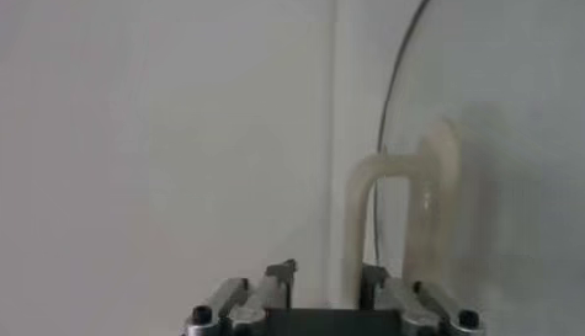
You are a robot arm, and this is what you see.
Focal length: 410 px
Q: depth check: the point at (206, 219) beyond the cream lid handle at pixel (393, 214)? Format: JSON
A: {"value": true}
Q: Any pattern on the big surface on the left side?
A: No, plain and smooth
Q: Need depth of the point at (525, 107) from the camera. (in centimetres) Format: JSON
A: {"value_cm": 15.9}
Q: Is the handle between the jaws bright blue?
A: No, it's cream / off-white
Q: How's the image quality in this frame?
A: Soft and a bit blurry
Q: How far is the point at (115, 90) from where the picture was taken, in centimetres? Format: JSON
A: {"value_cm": 46.2}
